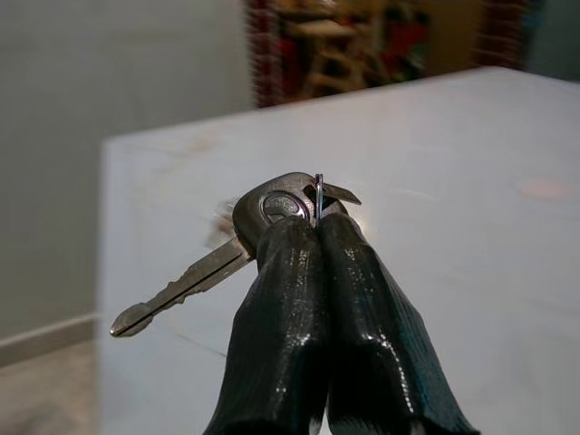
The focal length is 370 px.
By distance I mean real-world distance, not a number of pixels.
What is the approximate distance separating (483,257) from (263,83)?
0.820 metres

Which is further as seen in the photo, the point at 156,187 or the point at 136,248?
the point at 156,187

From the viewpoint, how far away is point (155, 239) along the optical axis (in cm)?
31.0

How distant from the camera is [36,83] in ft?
2.792

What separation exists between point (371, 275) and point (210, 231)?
0.845ft

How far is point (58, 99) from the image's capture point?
2.854ft

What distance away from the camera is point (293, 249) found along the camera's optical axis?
0.245ft

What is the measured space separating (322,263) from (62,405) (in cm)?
115.5

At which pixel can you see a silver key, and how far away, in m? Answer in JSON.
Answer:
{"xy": [180, 290], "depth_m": 0.112}

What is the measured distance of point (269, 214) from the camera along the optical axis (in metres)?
0.114

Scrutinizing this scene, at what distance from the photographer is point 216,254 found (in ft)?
0.368

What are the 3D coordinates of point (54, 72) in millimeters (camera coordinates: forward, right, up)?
(852, -541, 332)

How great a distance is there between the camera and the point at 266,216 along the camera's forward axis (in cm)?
11.3

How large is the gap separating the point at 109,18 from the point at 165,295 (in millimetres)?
946

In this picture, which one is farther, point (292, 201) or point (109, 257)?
point (109, 257)

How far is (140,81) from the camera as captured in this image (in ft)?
2.953

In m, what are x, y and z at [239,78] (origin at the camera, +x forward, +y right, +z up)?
(0.968, -0.128, 0.359)

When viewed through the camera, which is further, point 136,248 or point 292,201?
point 136,248
